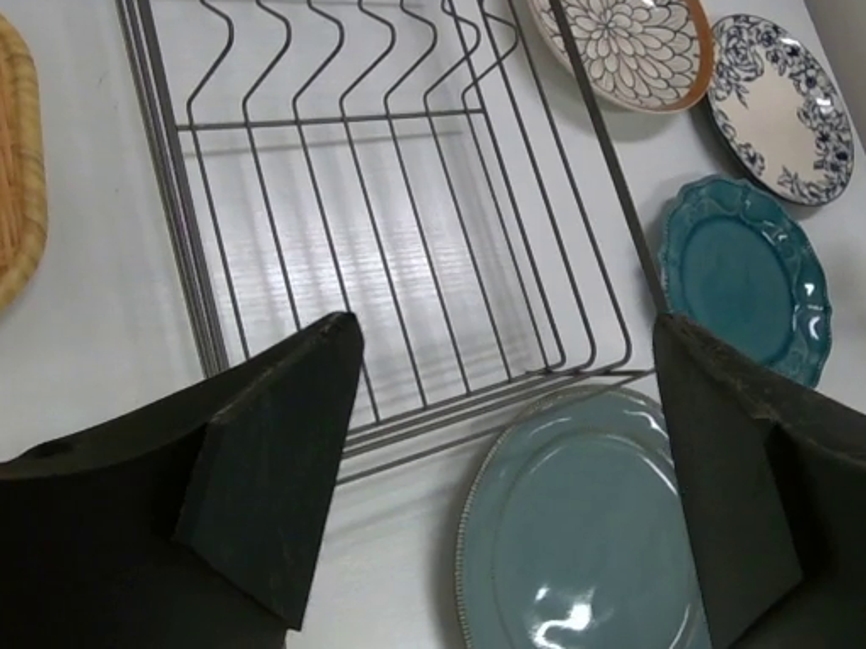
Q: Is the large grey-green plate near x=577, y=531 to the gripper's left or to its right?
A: Right.
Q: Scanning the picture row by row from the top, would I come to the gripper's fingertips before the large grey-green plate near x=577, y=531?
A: Yes.
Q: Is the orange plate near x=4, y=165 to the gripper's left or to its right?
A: Left.
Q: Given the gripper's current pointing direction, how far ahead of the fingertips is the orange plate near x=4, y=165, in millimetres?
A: 157 millimetres.
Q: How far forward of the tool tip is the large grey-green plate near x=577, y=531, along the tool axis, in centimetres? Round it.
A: 5 centimetres.
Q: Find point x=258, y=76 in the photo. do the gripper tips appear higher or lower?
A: Lower.
